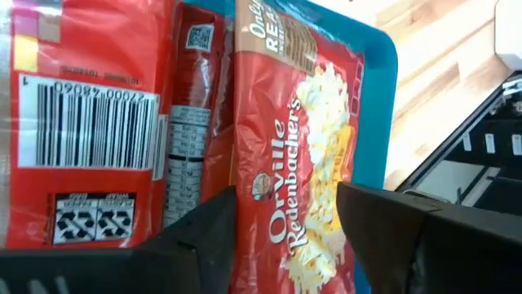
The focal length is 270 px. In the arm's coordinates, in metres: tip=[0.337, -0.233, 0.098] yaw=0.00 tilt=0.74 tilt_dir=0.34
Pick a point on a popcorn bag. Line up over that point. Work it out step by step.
Popcorn bag: at (298, 155)
Spot straight below the gripper: (287, 195)
Error right in the picture ~ 0.005 m
Error up in the picture ~ 0.017 m
Picture right, in the arm's axes = (cos(yaw), sin(yaw)) = (cos(0.00), sin(0.00)) = (1.000, 0.000)
Picture up, in the arm's axes = (-sin(yaw), cos(yaw)) = (0.000, 1.000)
Move = error right * picture right + error up * picture up = 0.005 * (1.000, 0.000) + 0.017 * (0.000, 1.000) = (0.005, 0.017) m
New position = tip + move = (0.337, -0.233) + (0.005, 0.017) = (0.342, -0.216) m
Distance to move = sqrt(0.005**2 + 0.017**2) = 0.018 m
Already lined up (within 0.02 m)? 0.018 < 0.02, so yes
